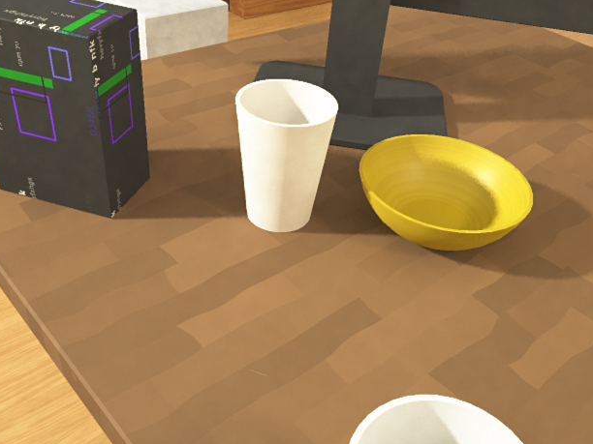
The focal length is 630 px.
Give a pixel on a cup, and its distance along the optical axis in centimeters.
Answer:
(283, 149), 45.6 centimeters

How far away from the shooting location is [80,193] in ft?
1.659

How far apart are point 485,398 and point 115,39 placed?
0.353 metres

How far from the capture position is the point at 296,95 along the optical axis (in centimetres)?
50.6

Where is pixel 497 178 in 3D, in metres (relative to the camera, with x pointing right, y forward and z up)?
(0.179, 0.548, 0.039)

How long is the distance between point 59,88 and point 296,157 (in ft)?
0.569

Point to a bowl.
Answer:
(444, 191)

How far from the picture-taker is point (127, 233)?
1.638 ft

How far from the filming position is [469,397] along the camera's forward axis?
0.396 metres

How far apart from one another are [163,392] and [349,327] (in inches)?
5.21

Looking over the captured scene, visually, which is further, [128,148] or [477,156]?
[477,156]

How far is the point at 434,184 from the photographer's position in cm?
57.1

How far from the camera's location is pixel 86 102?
0.451 m

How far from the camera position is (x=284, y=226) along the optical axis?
51.2cm

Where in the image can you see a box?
(59, 95)

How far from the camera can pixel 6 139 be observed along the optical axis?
0.496 metres

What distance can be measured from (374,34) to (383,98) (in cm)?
10.6

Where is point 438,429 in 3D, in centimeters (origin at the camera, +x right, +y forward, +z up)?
(6.5, 28.5, -9.6)
